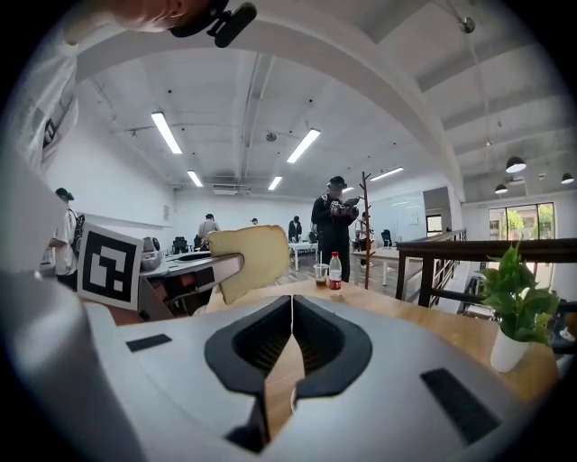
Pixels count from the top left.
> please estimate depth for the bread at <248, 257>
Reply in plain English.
The bread at <248, 257> is at a depth of 0.20 m.
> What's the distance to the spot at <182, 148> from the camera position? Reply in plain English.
The spot at <182, 148> has a depth from the camera of 2.76 m.
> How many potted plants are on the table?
One
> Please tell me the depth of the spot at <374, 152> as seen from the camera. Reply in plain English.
In this image, the depth of the spot at <374, 152> is roughly 3.89 m.
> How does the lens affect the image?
It gives a wide, curved fisheye view with dark corners.
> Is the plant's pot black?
No, it's white.
